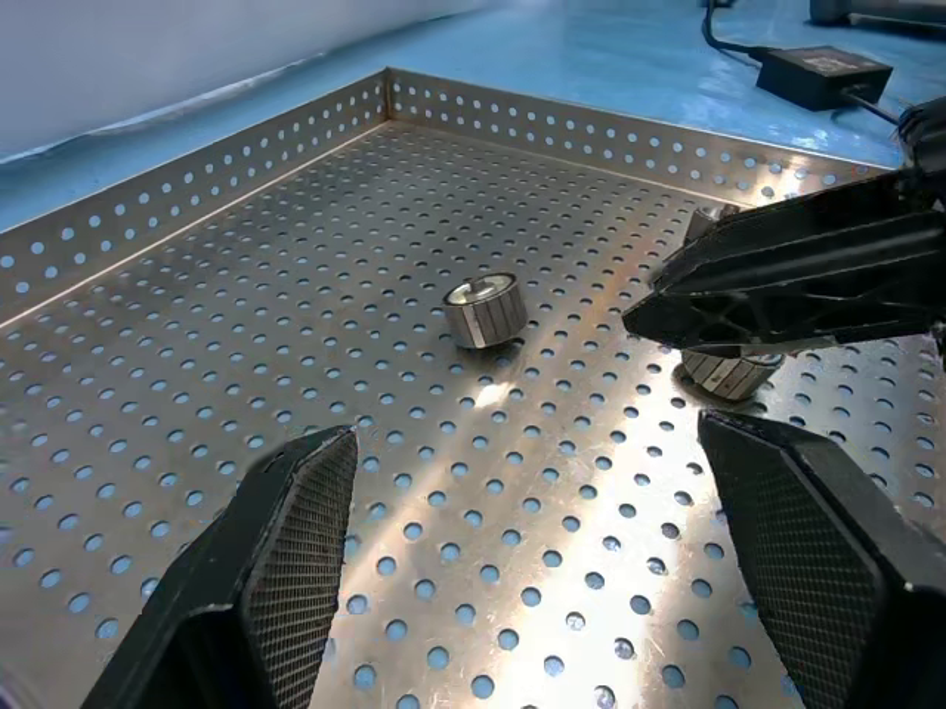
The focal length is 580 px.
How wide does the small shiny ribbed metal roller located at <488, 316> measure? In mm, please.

About 33 millimeters

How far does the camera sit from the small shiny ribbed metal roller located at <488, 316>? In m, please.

About 0.248 meters

